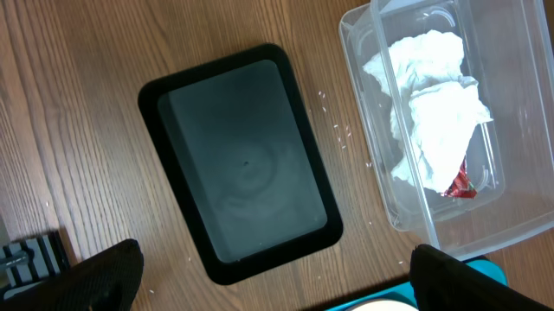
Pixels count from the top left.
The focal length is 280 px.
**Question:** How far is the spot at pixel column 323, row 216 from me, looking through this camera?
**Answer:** 40.6 cm

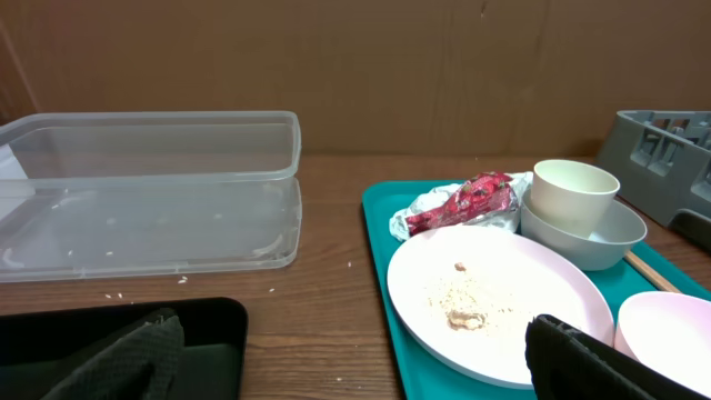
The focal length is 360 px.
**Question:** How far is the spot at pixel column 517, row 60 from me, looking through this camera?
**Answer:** 56.4 cm

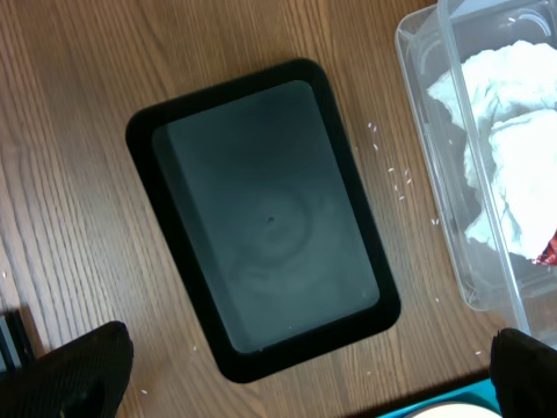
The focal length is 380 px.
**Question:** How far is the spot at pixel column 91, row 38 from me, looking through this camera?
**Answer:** 37.1 cm

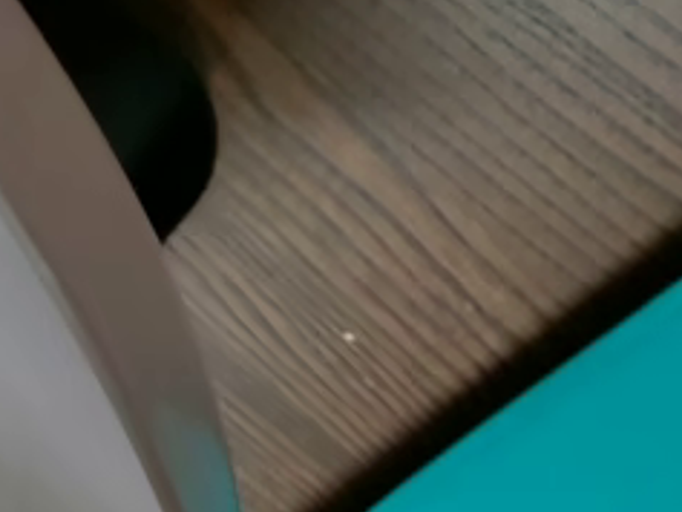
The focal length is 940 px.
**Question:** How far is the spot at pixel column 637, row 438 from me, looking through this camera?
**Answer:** 25.9 cm

